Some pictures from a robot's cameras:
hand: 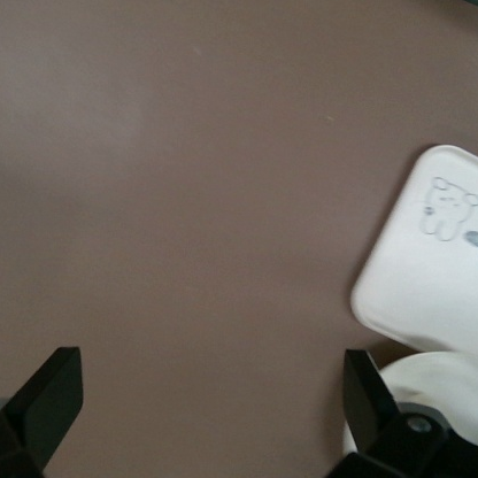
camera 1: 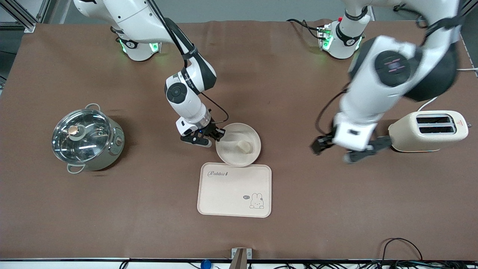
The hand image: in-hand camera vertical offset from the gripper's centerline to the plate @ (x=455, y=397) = 18.2 cm down
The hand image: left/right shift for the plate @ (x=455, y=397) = 25.3 cm right
